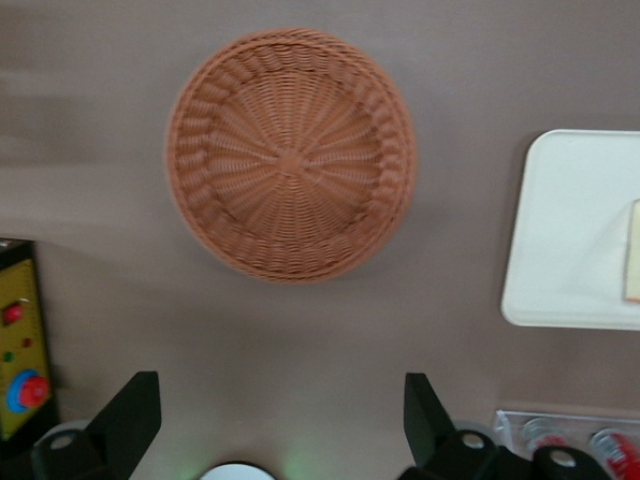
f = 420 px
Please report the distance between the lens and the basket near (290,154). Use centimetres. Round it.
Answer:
The basket near (290,154) sits about 52 centimetres away.
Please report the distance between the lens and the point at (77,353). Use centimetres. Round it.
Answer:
The point at (77,353) sits about 63 centimetres away.
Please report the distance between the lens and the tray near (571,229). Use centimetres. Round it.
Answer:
The tray near (571,229) sits about 55 centimetres away.
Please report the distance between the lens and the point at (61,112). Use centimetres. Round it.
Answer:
The point at (61,112) sits about 53 centimetres away.
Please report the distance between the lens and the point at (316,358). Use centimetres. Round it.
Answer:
The point at (316,358) sits about 62 centimetres away.
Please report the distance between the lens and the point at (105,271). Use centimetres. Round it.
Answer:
The point at (105,271) sits about 59 centimetres away.
